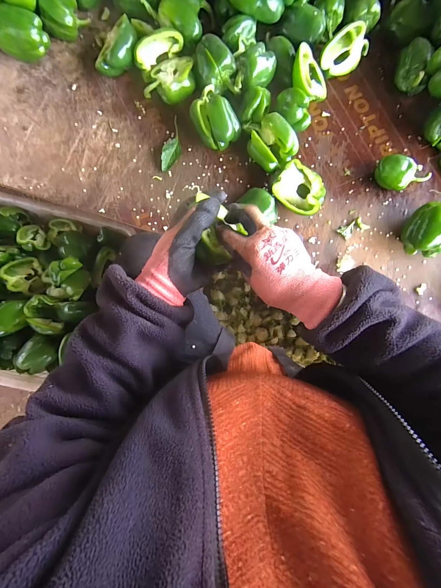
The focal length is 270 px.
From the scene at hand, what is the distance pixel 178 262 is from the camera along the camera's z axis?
300mm

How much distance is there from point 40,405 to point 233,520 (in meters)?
0.201

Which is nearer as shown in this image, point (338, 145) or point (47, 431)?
point (47, 431)

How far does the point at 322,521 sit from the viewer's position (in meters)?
0.174

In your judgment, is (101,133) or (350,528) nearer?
(350,528)

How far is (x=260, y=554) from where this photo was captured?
0.556 feet

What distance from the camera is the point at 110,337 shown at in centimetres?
27.6

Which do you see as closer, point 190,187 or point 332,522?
point 332,522

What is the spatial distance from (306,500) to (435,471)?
0.084 meters

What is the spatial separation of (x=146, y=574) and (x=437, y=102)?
0.777m

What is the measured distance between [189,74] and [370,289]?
0.499 metres

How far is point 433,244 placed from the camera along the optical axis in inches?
18.89

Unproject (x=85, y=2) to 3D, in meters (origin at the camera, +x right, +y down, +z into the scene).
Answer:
(-0.255, -0.550, 0.508)

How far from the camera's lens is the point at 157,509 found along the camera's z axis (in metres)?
0.175

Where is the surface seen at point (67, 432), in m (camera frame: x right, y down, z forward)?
(-0.136, 0.122, 0.239)

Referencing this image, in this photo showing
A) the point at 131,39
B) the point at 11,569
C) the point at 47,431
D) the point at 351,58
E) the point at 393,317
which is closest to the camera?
the point at 11,569

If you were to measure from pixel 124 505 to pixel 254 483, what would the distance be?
0.320ft

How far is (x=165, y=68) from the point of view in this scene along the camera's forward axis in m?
0.488

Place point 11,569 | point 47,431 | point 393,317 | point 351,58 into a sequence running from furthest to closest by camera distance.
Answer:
1. point 351,58
2. point 393,317
3. point 47,431
4. point 11,569

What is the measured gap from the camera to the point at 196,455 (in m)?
0.203

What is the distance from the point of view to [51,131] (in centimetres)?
49.5

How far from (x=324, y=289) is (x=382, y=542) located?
19.4cm

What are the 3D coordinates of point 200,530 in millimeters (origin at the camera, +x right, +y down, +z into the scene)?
(-13, 149, 170)
